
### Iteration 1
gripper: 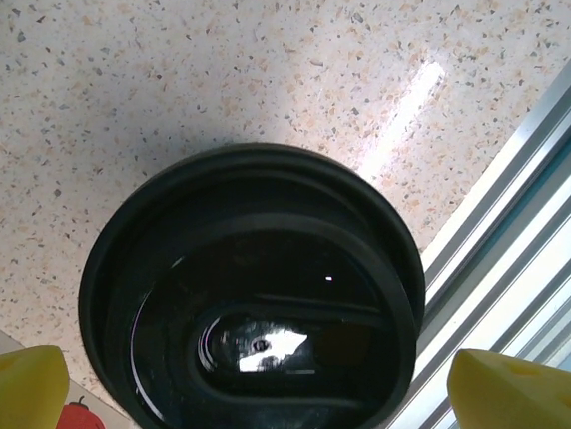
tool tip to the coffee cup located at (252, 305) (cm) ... 1.8

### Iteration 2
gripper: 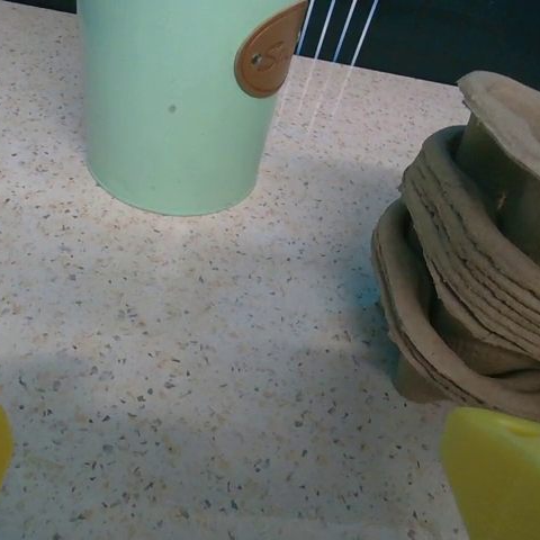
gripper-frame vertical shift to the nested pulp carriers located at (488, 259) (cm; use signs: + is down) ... -1.8
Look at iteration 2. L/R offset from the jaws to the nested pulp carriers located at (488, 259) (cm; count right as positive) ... 7.7
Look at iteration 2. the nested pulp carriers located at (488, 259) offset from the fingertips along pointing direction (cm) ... 4.8
